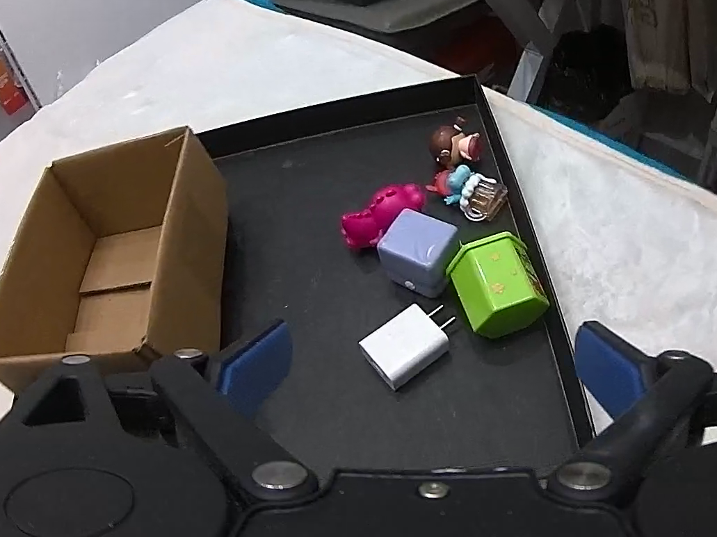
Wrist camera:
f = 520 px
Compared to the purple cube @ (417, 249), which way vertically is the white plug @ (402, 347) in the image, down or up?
down
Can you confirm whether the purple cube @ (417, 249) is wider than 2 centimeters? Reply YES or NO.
YES
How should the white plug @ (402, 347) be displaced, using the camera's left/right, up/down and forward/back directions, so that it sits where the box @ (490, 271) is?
right by 5.3 centimeters, up by 4.6 centimeters, back by 0.1 centimeters
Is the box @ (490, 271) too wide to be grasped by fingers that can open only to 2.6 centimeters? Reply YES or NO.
YES
